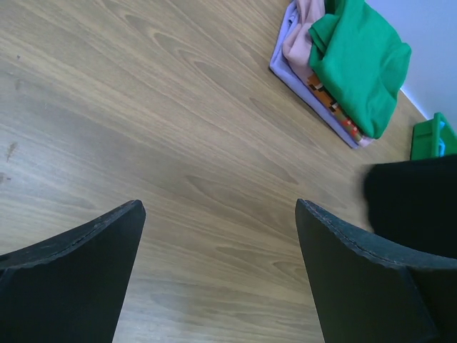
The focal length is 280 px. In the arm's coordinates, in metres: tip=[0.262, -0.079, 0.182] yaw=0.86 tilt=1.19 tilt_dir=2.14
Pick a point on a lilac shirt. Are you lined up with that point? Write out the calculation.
Lilac shirt: at (286, 64)
Where the gripper would land if lowered straight down: (128, 220)
Gap right in the image ≈ 0.214 m
Gap up in the image ≈ 0.242 m
Image right, in the arm's axes = (cos(yaw), sin(yaw)) = (cos(0.86), sin(0.86)) = (0.652, 0.758)
Image up, in the arm's axes = (-sin(yaw), cos(yaw)) = (-0.758, 0.652)
Move = gap right · image right + gap up · image up = 0.214 · (0.652, 0.758) + 0.242 · (-0.758, 0.652) = (-0.044, 0.320) m
Goal = tip + move = (0.262, -0.079) + (-0.044, 0.320) = (0.218, 0.241) m
Distance to move = √((-0.044)² + 0.320²) = 0.323 m
Lined up (within 0.02 m)? 0.323 ≥ 0.02, so no
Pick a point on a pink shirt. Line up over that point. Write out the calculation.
Pink shirt: at (300, 32)
Where the gripper would land if lowered straight down: (128, 220)
Gap right in the image ≈ 0.215 m
Gap up in the image ≈ 0.280 m
Image right, in the arm's axes = (cos(yaw), sin(yaw)) = (cos(0.86), sin(0.86)) = (0.652, 0.758)
Image up, in the arm's axes = (-sin(yaw), cos(yaw)) = (-0.758, 0.652)
Move = gap right · image right + gap up · image up = 0.215 · (0.652, 0.758) + 0.280 · (-0.758, 0.652) = (-0.072, 0.346) m
Goal = tip + move = (0.262, -0.079) + (-0.072, 0.346) = (0.190, 0.267) m
Distance to move = √((-0.072)² + 0.346²) = 0.353 m
Lined up to begin with (within 0.02 m)? 0.353 ≥ 0.02, so no
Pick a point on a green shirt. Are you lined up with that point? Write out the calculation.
Green shirt: at (360, 64)
Where the gripper would land if lowered straight down: (128, 220)
Gap right in the image ≈ 0.318 m
Gap up in the image ≈ 0.248 m
Image right, in the arm's axes = (cos(yaw), sin(yaw)) = (cos(0.86), sin(0.86)) = (0.652, 0.758)
Image up, in the arm's axes = (-sin(yaw), cos(yaw)) = (-0.758, 0.652)
Move = gap right · image right + gap up · image up = 0.318 · (0.652, 0.758) + 0.248 · (-0.758, 0.652) = (0.019, 0.403) m
Goal = tip + move = (0.262, -0.079) + (0.019, 0.403) = (0.281, 0.324) m
Distance to move = √(0.019² + 0.403²) = 0.403 m
Lined up (within 0.02 m)? 0.403 ≥ 0.02, so no
